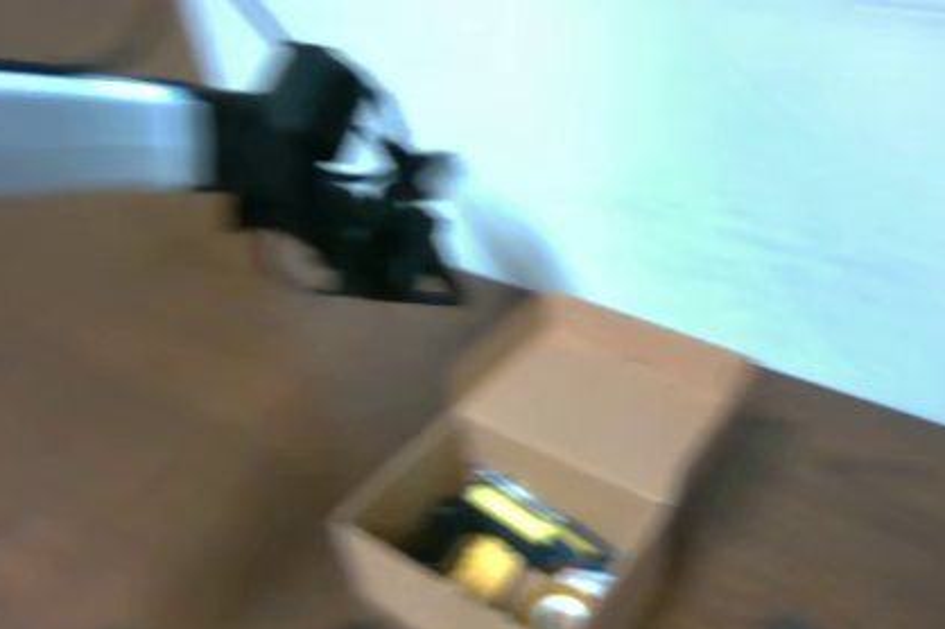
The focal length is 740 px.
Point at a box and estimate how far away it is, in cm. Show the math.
Position in the image: (593, 403)
Endpoints: (446, 414), (666, 549)
Apparent span = √((666 - 446)² + (549 - 414)²) = 258 px
Real span ≈ 20.1 cm
Distance = focal length × real span / apparent span = 740 × 20.1 / 258 = 57.7 cm
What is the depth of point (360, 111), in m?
0.524
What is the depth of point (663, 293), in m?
0.797
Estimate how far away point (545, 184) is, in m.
0.798
